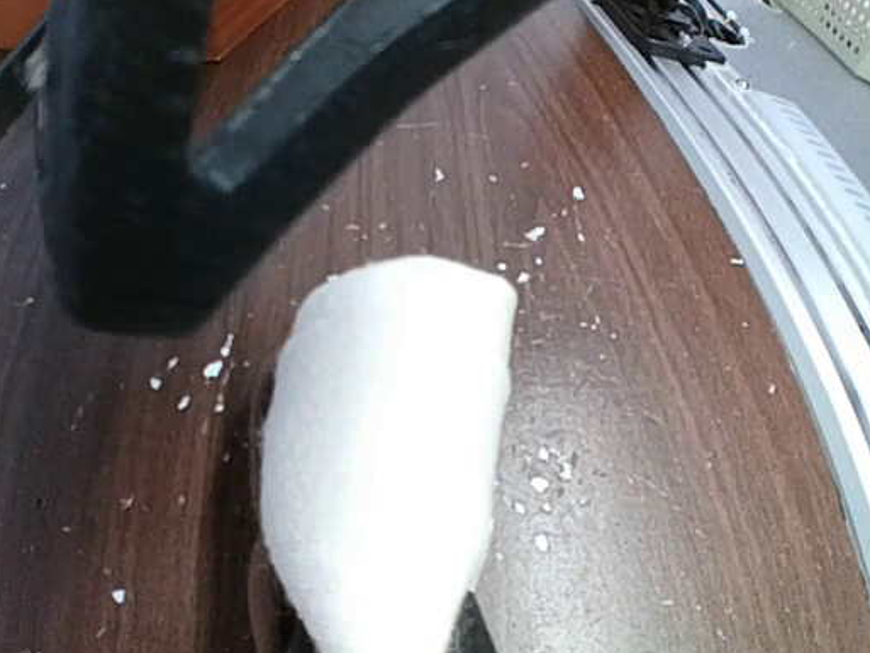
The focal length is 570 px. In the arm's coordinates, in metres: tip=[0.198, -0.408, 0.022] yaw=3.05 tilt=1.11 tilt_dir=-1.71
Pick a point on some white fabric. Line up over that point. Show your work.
White fabric: pixel (382, 428)
Spot straight below the gripper: (390, 616)
Offset right in the image ≈ -0.004 m
Offset up in the image ≈ 0.023 m
Image right, in the arm's axes = (cos(yaw), sin(yaw)) = (cos(3.05), sin(3.05)) = (-0.996, 0.091)
Image up, in the arm's axes = (-sin(yaw), cos(yaw)) = (-0.091, -0.996)
Move = offset right × image right + offset up × image up = -0.004 × (-0.996, 0.091) + 0.023 × (-0.091, -0.996) = (0.002, -0.023) m
Target = tip + move = (0.198, -0.408) + (0.002, -0.023) = (0.200, -0.431) m
Length of the move = √(0.002² + (-0.023)²) = 0.023 m
Lined up before moving (within 0.02 m)? 0.023 ≥ 0.02, so no
